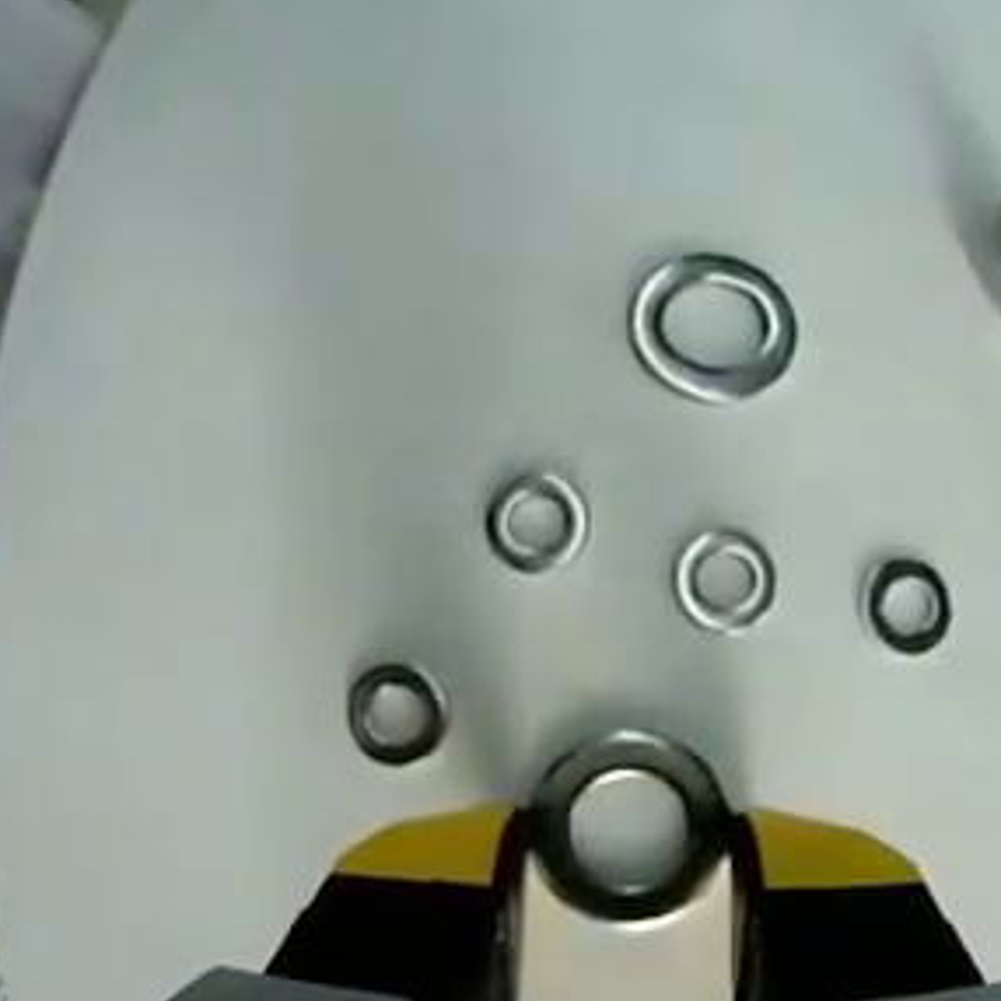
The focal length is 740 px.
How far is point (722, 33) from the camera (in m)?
0.191
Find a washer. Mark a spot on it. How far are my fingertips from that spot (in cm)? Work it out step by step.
Where the fingertips would meet: pixel (622, 830), depth: about 12.5 cm
Washer: pixel (715, 386), depth: about 15.2 cm
Ahead = object depth - fingertip depth = 15.2 - 12.5 = 2.7 cm
Right of the fingertips: about 2.0 cm
Down from the fingertips: about -8.3 cm
Straight-line distance = sqrt(ahead^2 + right^2 + down^2) = sqrt(2.7^2 + 2.0^2 + (-8.3)^2) = 9.0 cm
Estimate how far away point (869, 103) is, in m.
0.182
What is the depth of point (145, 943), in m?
0.115
